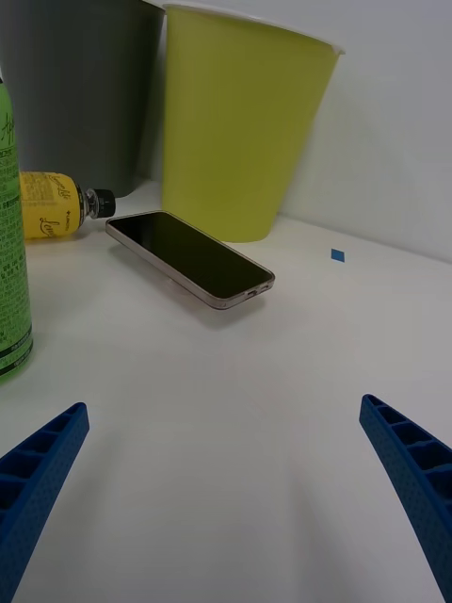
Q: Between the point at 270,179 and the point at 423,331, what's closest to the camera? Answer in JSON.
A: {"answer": "point at 423,331"}
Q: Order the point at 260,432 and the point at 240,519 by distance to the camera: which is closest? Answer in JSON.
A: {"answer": "point at 240,519"}
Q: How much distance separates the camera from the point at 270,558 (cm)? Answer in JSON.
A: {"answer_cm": 17.6}
